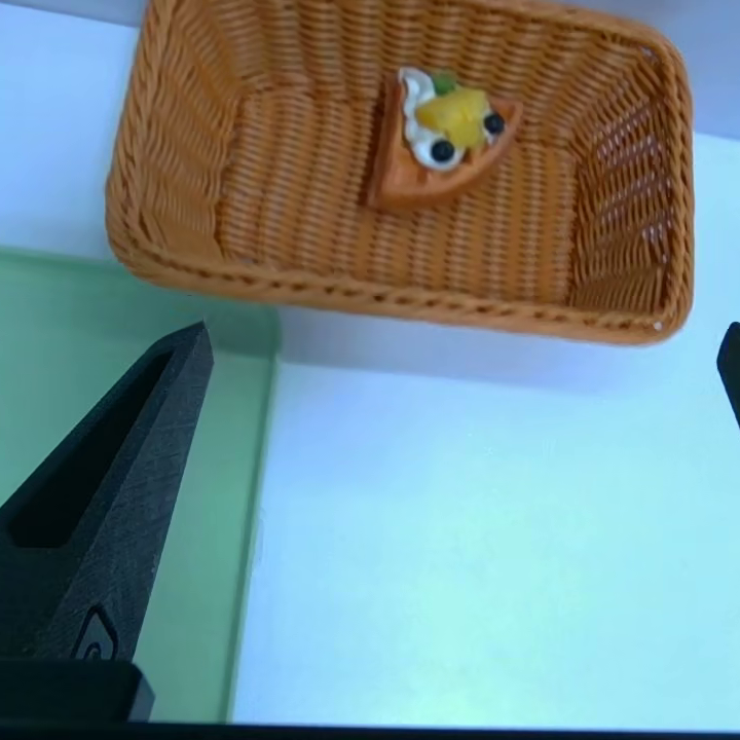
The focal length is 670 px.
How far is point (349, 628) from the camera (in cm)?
36.2
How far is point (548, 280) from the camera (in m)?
0.42
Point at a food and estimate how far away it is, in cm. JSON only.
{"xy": [447, 124], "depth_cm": 37.0}
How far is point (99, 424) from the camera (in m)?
0.09
